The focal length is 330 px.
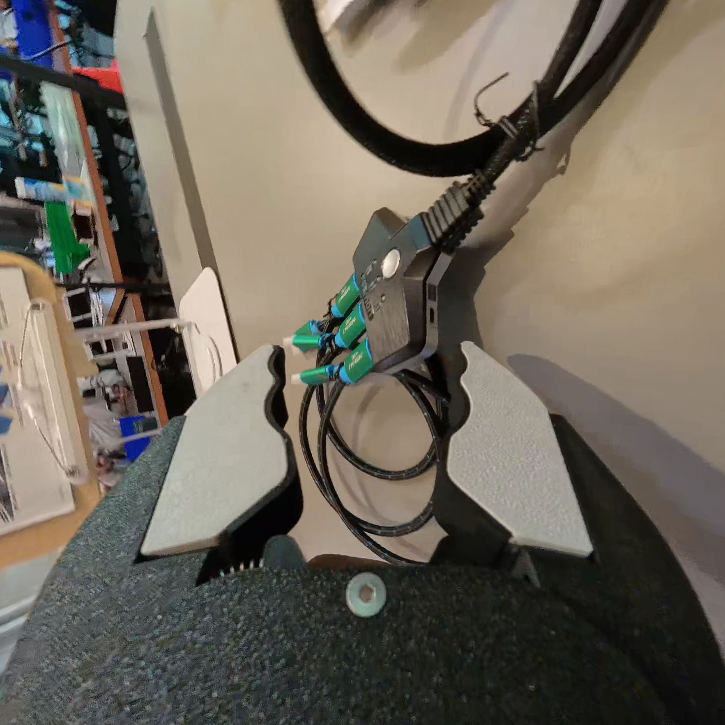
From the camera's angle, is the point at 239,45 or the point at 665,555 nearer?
the point at 665,555

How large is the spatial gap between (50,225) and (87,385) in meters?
0.82

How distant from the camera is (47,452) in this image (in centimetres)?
37.0

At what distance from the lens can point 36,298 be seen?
0.39m

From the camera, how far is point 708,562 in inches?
4.82

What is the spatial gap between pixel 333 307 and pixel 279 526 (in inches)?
7.06

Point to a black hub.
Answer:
[391,299]

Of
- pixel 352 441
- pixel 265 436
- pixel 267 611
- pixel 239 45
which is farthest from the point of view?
pixel 239 45

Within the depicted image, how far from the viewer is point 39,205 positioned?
2949mm

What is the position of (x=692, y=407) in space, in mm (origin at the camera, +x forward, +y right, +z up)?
(121, 124, -17)

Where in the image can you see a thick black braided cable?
(401, 146)

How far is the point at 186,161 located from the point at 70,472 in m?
0.39

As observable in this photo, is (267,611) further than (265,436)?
No

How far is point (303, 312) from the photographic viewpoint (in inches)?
11.52

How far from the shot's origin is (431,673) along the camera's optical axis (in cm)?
4.1

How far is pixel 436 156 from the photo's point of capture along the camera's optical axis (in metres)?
0.13

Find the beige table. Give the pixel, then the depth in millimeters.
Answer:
(273, 167), 294 millimeters

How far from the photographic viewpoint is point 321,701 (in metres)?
0.04

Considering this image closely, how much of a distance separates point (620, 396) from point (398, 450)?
136 millimetres

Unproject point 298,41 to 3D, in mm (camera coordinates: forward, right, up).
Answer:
(98, -18, 92)
